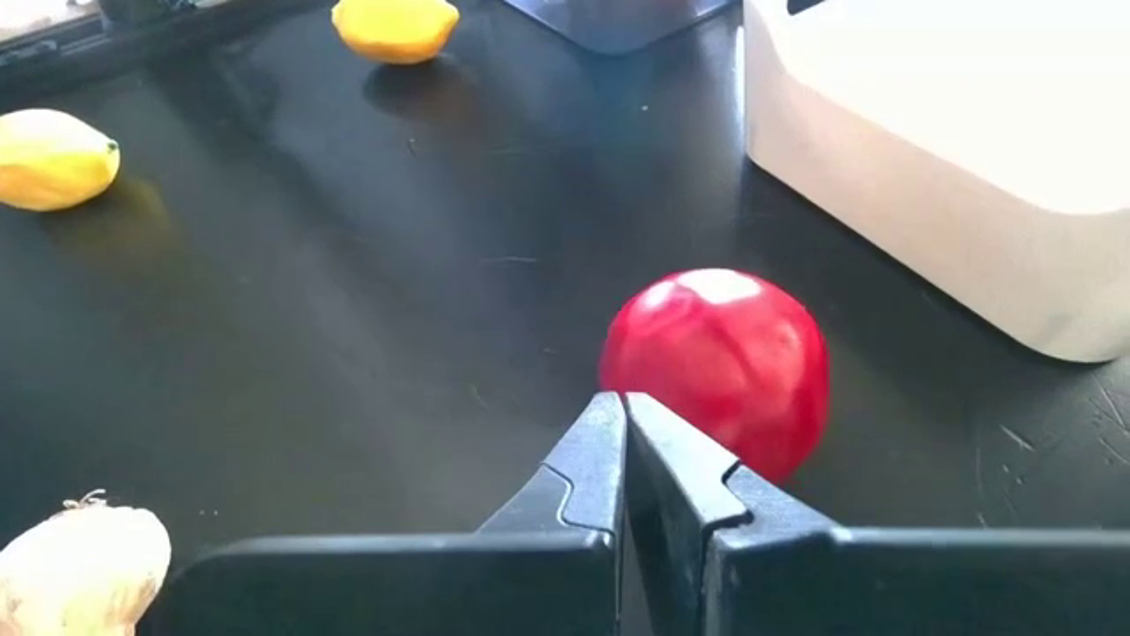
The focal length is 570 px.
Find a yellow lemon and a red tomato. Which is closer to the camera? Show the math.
Yellow lemon: at (394, 32), depth ≈ 35.3 cm
Red tomato: at (715, 347), depth ≈ 15.3 cm
Compare the depths: 15.3 < 35.3
Closer: red tomato
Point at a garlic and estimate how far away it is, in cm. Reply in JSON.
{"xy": [83, 566], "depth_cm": 16.2}
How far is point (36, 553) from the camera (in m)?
0.161
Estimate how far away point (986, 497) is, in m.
0.178
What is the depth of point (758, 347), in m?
0.153
